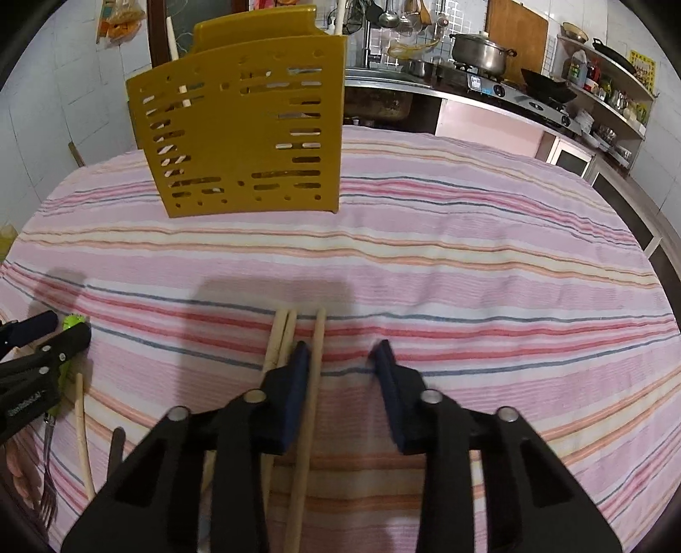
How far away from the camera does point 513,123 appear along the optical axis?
754 millimetres

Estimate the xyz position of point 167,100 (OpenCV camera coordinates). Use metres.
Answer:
(-0.116, -0.119, 0.113)

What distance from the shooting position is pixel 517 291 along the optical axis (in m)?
0.147

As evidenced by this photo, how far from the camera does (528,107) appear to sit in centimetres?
69.4

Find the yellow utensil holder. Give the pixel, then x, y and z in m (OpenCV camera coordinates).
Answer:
(243, 128), at (-0.064, -0.099, 0.142)

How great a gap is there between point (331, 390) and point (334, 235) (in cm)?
10.4

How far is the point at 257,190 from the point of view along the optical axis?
0.594 feet

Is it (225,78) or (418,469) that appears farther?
(225,78)

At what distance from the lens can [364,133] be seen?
28.4 centimetres

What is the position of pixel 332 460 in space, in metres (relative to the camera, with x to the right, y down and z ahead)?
(-0.004, 0.077, 0.092)

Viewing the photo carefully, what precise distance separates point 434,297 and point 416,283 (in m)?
0.014

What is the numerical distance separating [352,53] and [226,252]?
1.322 m

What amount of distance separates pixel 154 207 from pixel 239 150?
12.0 cm

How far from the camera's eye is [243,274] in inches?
6.03

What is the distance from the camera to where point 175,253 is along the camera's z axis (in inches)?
6.44

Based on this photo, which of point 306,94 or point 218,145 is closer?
point 306,94

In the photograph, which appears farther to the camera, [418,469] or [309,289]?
[309,289]

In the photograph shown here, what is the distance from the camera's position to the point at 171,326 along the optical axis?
0.421 ft
